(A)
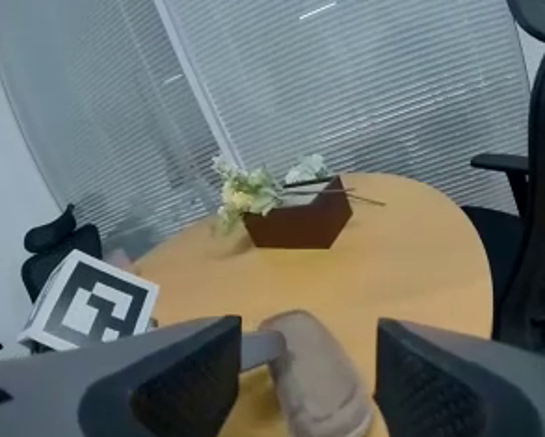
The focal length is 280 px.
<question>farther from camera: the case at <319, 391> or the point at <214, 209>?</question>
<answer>The point at <214, 209>.</answer>
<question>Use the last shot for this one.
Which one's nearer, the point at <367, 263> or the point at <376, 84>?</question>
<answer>The point at <367, 263> is in front.</answer>
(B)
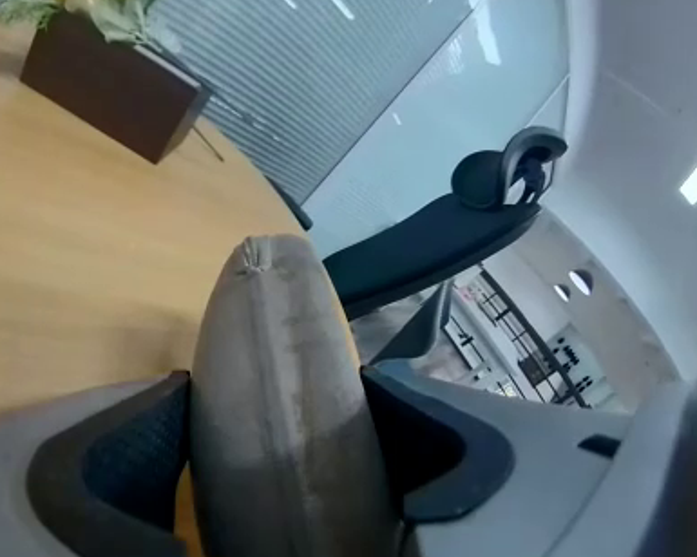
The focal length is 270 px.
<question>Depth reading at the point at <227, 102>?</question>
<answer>I'd estimate 0.607 m.</answer>
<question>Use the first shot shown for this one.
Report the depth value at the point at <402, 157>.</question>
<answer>About 0.866 m.</answer>
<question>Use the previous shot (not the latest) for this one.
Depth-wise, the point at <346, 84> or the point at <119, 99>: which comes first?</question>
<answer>That would be the point at <346, 84>.</answer>
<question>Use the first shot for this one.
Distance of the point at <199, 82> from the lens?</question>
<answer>It's about 0.904 m away.</answer>
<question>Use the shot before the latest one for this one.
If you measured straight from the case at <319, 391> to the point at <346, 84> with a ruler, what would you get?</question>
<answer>I get 0.837 m.</answer>
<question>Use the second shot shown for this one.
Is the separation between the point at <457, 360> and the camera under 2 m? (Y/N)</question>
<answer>N</answer>
